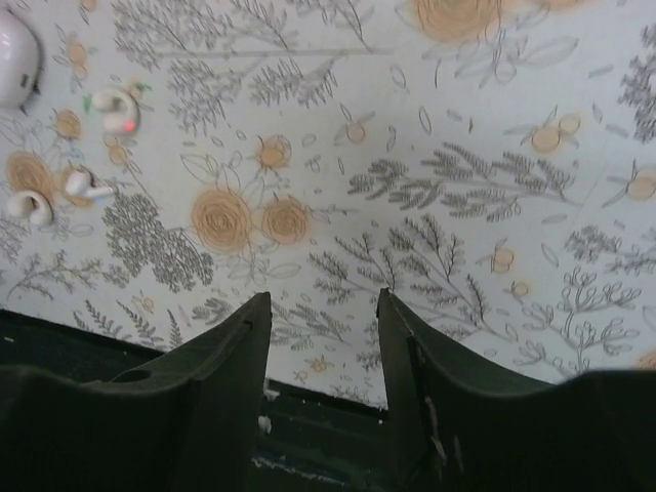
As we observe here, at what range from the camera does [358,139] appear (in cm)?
20.7

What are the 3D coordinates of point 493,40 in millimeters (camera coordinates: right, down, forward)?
(73, -93, 177)

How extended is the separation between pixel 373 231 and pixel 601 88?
0.12 m

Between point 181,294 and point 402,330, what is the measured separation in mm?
206

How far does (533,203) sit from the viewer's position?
0.20 meters

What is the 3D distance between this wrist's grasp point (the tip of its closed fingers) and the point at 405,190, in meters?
0.09

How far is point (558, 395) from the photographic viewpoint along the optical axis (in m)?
0.04

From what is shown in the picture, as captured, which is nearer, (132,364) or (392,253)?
(392,253)

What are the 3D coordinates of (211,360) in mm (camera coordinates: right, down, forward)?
(-24, 23, 84)

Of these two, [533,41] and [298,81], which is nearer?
[533,41]

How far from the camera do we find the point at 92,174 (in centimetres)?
25.9

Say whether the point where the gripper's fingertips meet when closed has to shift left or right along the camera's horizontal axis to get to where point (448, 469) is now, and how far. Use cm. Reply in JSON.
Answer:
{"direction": "right", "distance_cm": 2.1}

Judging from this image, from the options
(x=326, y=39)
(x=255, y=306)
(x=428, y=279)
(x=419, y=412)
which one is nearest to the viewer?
(x=419, y=412)

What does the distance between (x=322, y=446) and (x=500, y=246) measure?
18.8cm

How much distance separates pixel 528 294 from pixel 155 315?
0.792 ft

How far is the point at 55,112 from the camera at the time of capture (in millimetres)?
251

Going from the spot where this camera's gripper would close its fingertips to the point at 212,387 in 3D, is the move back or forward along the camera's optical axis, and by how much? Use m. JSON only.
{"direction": "back", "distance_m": 0.076}

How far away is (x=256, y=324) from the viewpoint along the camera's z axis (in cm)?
11.4

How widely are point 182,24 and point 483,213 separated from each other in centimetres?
18.6

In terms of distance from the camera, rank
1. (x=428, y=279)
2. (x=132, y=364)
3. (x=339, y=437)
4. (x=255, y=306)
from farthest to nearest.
(x=132, y=364)
(x=339, y=437)
(x=428, y=279)
(x=255, y=306)

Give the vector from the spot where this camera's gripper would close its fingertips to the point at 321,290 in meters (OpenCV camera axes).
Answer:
(-0.003, 0.005, 0.093)

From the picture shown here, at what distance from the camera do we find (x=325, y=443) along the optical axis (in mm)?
284

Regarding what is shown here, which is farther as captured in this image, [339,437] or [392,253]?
[339,437]

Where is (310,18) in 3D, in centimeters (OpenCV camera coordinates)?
(-0.9, -11.2, 19.4)

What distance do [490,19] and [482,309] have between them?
141 mm

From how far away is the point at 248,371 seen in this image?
104 millimetres

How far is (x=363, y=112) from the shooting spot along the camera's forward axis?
0.663ft
